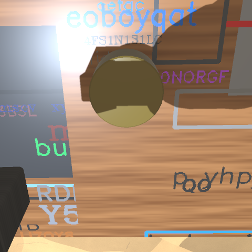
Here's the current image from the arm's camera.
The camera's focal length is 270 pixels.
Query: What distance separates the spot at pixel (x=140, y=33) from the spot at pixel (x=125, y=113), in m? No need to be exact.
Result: 0.05
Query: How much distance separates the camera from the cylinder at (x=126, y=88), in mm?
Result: 159
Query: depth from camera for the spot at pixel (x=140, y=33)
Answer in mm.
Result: 171
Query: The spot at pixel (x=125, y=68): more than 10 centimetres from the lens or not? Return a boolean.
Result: True
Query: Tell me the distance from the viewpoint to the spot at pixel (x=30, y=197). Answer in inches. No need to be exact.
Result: 9
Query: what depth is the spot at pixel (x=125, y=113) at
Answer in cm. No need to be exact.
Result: 17
